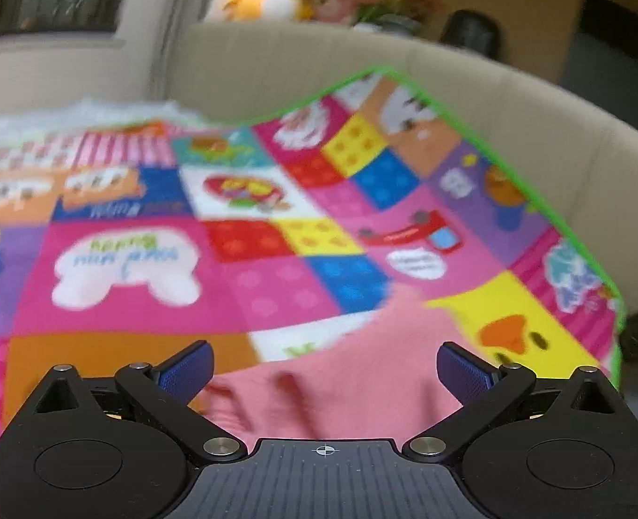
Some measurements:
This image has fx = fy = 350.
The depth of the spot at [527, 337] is 0.365 meters.
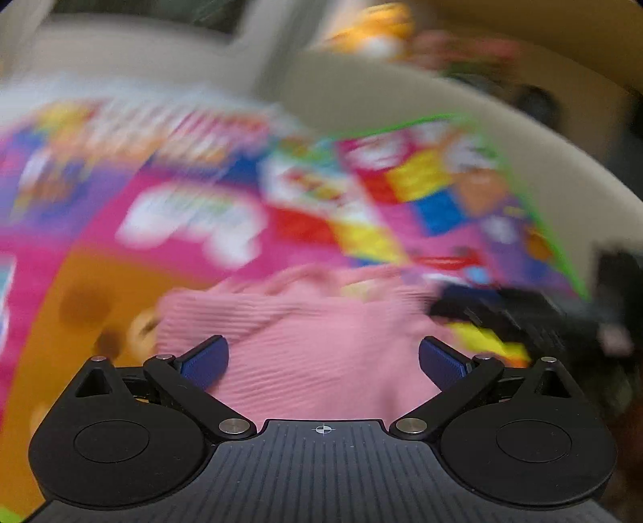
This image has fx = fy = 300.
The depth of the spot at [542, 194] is 0.402 meters.
